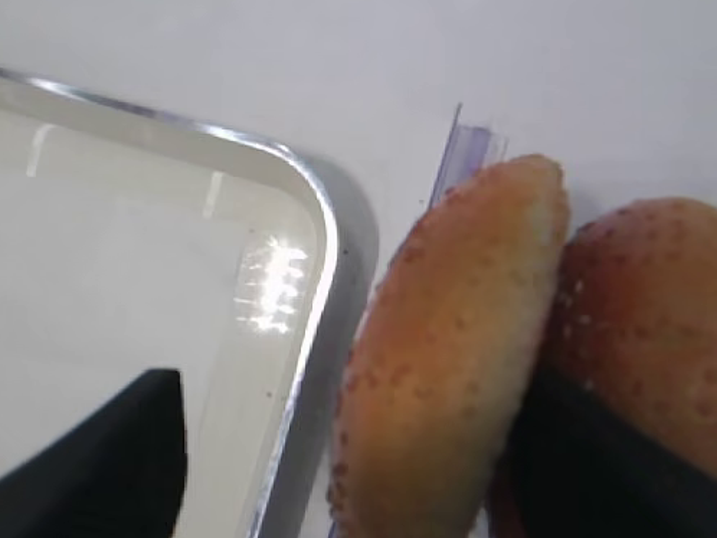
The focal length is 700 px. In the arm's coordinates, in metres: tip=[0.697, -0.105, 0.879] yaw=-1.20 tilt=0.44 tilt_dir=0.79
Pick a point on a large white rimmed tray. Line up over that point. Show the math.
Large white rimmed tray: at (84, 240)
Going straight down, the gripper lands at: (350, 413)
Gap right in the image: about -0.102 m
Gap up in the image: about 0.035 m
Image right, in the arm's axes = (cos(yaw), sin(yaw)) = (cos(-1.20), sin(-1.20)) = (0.362, -0.932)
Image up, in the arm's axes = (-sin(yaw), cos(yaw)) = (0.932, 0.362)
Move = gap right * image right + gap up * image up = -0.102 * (0.362, -0.932) + 0.035 * (0.932, 0.362) = (-0.004, 0.108) m
Goal = tip + move = (0.697, -0.105) + (-0.004, 0.108) = (0.693, 0.003) m
Distance to move = sqrt((-0.004)^2 + 0.108^2) = 0.108 m
Lined up to begin with (within 0.02 m)? 0.108 >= 0.02, so no
